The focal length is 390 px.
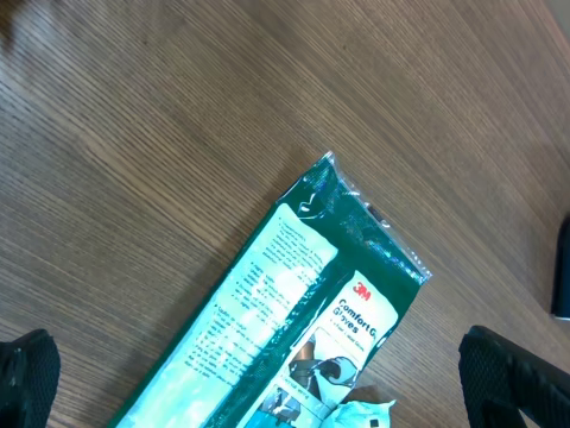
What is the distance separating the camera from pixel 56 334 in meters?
0.199

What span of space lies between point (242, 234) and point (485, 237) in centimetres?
23.4

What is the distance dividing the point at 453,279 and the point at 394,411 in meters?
0.119

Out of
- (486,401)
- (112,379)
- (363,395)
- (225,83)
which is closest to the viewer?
(486,401)

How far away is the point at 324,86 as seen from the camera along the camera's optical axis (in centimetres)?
27.4

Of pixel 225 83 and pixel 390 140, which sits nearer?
pixel 225 83

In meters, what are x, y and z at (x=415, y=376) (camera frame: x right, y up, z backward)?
(0.106, -0.133, -0.321)

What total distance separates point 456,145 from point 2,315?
13.61 inches

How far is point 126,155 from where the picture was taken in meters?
0.214

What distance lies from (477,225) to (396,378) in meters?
0.152

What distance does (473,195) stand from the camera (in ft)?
1.144

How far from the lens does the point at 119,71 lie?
21.1cm

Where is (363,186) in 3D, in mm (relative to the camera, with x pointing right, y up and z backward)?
(58, 21, -292)

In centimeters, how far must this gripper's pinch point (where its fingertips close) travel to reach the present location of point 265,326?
15.3

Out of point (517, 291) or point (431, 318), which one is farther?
point (517, 291)

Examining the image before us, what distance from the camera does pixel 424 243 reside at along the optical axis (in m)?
0.323

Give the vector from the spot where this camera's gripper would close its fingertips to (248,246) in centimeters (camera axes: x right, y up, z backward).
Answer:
(-1.5, 1.4, -14.3)

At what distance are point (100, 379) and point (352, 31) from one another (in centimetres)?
28.4

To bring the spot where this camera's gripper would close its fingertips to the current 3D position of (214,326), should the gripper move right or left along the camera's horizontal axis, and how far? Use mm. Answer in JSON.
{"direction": "left", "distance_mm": 35}

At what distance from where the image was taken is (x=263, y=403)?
0.804 feet

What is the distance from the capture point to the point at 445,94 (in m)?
0.330

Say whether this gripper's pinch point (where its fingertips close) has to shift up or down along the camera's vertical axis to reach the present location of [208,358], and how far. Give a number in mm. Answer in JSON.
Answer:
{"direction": "down", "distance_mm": 51}

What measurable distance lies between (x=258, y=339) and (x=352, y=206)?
11.0 centimetres

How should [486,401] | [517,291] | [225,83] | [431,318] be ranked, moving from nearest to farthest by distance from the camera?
[486,401], [225,83], [431,318], [517,291]

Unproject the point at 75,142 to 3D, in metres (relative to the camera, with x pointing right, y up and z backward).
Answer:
(-0.114, 0.039, -0.201)

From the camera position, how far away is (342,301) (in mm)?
267

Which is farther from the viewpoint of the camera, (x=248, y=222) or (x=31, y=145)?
(x=248, y=222)
